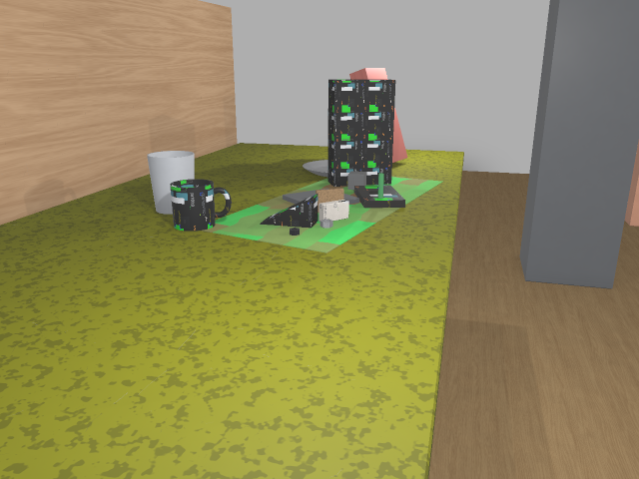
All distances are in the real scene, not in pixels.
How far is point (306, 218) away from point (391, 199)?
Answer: 22.0 centimetres
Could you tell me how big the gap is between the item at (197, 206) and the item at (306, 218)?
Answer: 5.6 centimetres
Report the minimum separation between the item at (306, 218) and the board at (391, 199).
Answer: 12.8 centimetres
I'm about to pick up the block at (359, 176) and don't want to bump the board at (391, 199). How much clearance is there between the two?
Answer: 1.7 centimetres
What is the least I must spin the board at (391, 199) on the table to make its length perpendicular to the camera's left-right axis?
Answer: 5 deg
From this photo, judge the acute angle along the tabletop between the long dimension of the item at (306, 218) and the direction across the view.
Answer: 14 deg
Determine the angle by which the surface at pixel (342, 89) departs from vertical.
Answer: 0 deg
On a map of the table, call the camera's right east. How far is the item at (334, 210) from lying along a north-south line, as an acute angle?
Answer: 56 deg
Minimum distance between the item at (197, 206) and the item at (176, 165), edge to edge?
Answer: 5.2 centimetres
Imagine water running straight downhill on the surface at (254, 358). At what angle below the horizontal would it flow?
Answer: 0 deg
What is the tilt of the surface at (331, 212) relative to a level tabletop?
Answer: 90 deg
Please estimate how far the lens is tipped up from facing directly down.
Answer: 72 deg
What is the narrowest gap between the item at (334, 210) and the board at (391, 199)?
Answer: 7.5 centimetres
